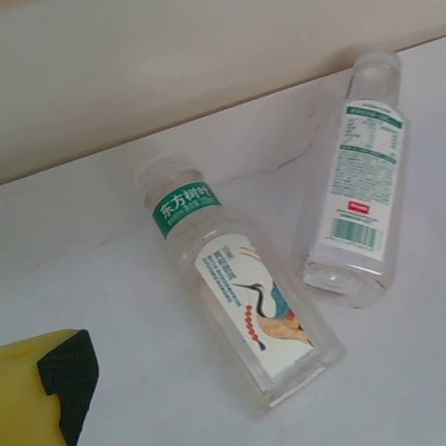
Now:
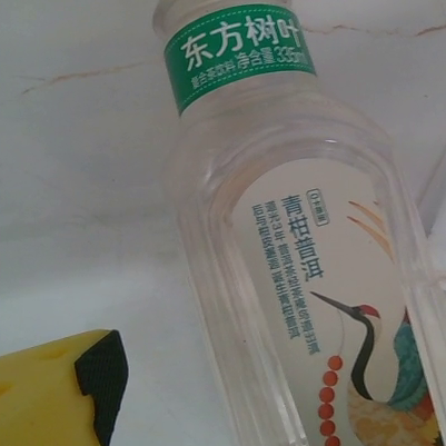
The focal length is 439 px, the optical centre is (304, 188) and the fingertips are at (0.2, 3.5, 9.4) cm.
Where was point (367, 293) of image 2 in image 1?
[256, 278]
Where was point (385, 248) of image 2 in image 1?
[258, 260]
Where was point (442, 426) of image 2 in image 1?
[299, 321]
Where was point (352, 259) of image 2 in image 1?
[246, 268]
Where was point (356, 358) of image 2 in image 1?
[256, 303]
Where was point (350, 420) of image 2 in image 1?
[260, 327]
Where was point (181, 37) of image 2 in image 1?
[159, 206]
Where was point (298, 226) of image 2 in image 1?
[222, 261]
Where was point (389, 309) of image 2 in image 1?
[266, 283]
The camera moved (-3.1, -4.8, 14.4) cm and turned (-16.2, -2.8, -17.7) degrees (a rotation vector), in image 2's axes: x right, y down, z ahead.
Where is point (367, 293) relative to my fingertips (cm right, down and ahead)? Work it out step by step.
Match in image 1: (256, 278)
Lens distortion: small
Without the rotation = (256, 278) rotated by (16.2, 2.8, 17.7) degrees = (272, 139)
Disparity in y = 139 - 293 = -154 px
Pixels from centre = 139 - 188 = -49 px
Depth = (focal length * move down - pixels from centre * move ahead) / disparity = (439 * (-4.8) - (-49) * 14.4) / (-154) = (-2107.2 - (-705.6)) / (-154) = -1401.6 / (-154) = 9.1 cm
Right of the camera = (x - centre x) * depth / focal length = (367 - 304) * 9.1 / 439 = 1.3 cm
Down from the camera = (y - centre y) * depth / focal length = (293 - 188) * 9.1 / 439 = 2.2 cm
From the fingertips = (right, down, depth) - fingertips = (1.3, 2.2, 9.1) - (0.2, 3.5, 9.4) = (1.1, -1.3, -0.3) cm
Would closing now pinch that exact spot? maybe
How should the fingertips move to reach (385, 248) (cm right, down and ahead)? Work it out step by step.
Match in image 1: (258, 260)
Lens distortion: small
Without the rotation = (258, 260) rotated by (16.2, 2.8, 17.7) degrees = (279, 123)
Disparity in y = 123 - 248 = -125 px
Pixels from centre = 123 - 188 = -65 px
Depth = (focal length * move down - pixels from centre * move ahead) / disparity = (439 * (-4.8) - (-65) * 14.4) / (-125) = (-2107.2 - (-936)) / (-125) = -1171.2 / (-125) = 9.4 cm
Right of the camera = (x - centre x) * depth / focal length = (385 - 304) * 9.4 / 439 = 1.7 cm
Down from the camera = (y - centre y) * depth / focal length = (248 - 188) * 9.4 / 439 = 1.3 cm
From the fingertips = (right, down, depth) - fingertips = (1.7, 1.3, 9.4) - (0.2, 3.5, 9.4) = (1.5, -2.2, 0.0) cm
Would closing now pinch that exact spot? no
